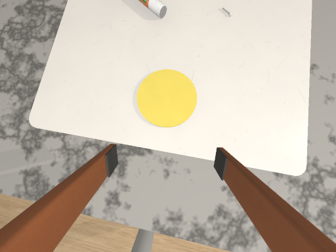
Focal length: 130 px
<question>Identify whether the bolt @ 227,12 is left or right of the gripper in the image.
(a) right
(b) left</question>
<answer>a</answer>
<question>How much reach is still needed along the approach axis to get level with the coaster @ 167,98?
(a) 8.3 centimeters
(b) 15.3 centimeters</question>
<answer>a</answer>
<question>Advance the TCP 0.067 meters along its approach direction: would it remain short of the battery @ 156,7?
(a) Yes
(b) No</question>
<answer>a</answer>
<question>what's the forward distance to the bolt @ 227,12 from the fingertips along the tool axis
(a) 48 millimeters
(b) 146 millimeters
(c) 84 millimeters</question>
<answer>b</answer>
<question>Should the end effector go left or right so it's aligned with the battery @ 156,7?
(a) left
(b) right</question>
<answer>a</answer>
